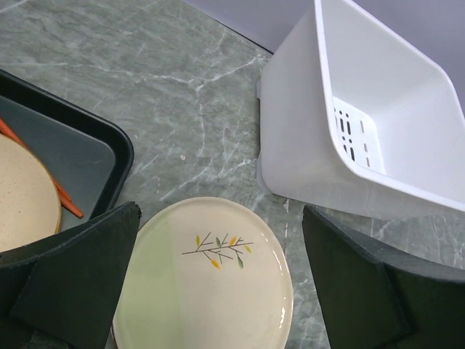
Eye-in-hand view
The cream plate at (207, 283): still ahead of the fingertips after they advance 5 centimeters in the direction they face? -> Nope
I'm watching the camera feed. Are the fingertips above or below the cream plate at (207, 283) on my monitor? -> Above
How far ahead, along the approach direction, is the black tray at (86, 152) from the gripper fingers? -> About 137 millimeters
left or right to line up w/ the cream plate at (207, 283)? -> Left
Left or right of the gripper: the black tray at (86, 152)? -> Left
